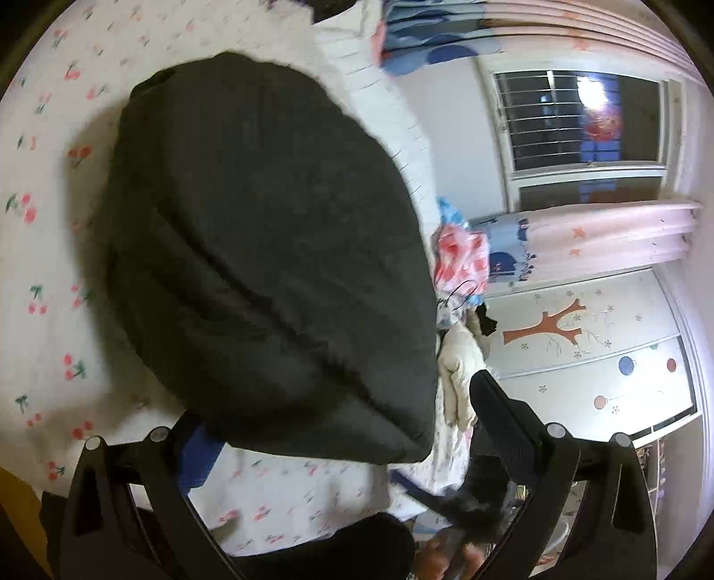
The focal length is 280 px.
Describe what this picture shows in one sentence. A wide-angle view of a bedroom shows a dark, folded item of fabric lying on a bed with a cherry-print sheet, with black gripper fingers in the foreground and a curtained window in the background.
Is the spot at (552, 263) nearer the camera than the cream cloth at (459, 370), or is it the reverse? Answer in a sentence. The cream cloth at (459, 370) is nearer the lens.
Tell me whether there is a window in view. Yes, there is.
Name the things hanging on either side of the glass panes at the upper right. Patterned curtains
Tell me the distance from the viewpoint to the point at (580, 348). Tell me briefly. Close to 1.354 metres.
